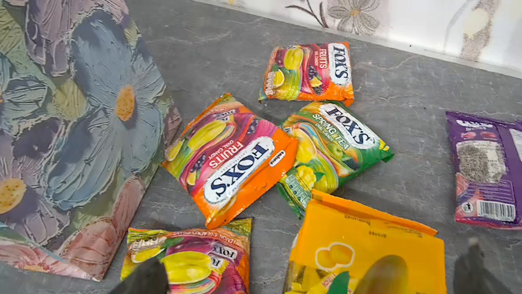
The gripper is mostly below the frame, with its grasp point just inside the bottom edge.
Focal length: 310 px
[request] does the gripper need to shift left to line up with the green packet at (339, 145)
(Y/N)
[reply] N
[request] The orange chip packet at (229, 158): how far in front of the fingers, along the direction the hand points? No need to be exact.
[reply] approximately 24 cm
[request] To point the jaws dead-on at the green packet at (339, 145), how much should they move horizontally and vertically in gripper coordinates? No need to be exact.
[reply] right 4 cm and down 13 cm
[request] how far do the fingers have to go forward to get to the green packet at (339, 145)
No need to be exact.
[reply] approximately 26 cm
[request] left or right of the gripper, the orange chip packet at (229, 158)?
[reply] left
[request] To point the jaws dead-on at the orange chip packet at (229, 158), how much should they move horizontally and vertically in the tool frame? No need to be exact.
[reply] left 9 cm and down 13 cm
